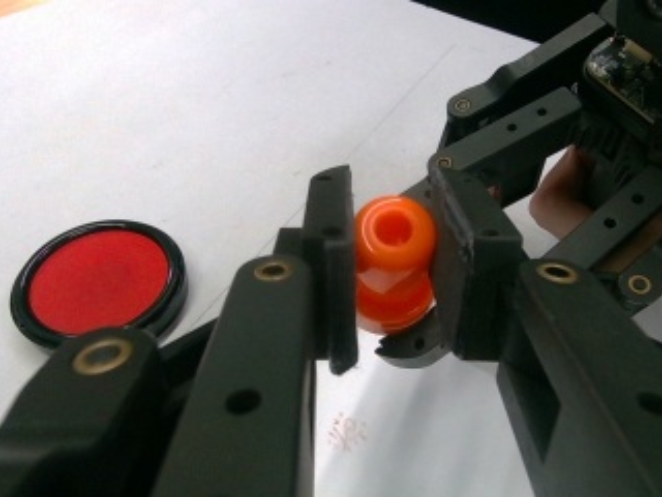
The camera sees the red disc @ (x=100, y=280) at a depth of 19.9 cm.
The picture puts the spot at pixel (x=344, y=52) at a depth of 37.2 cm.
The depth gap between the spot at pixel (x=358, y=222) and the farther spot at pixel (x=377, y=172) is 17.7 cm.
Depth-wise, of the spot at pixel (x=402, y=351) and the spot at pixel (x=377, y=158), the nearer is the spot at pixel (x=402, y=351).
The spot at pixel (x=489, y=264) lies at roughly 7.8 cm from the camera.
